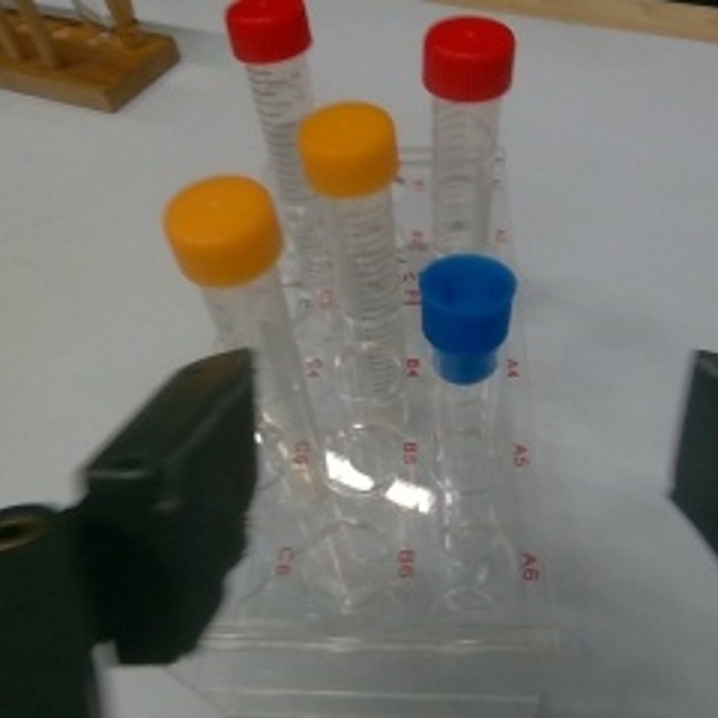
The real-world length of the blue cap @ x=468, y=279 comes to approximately 23 millimeters.
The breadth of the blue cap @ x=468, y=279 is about 14 millimeters.
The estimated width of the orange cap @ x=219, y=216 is 19 millimeters.
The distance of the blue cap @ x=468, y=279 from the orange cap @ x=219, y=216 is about 47 millimeters.
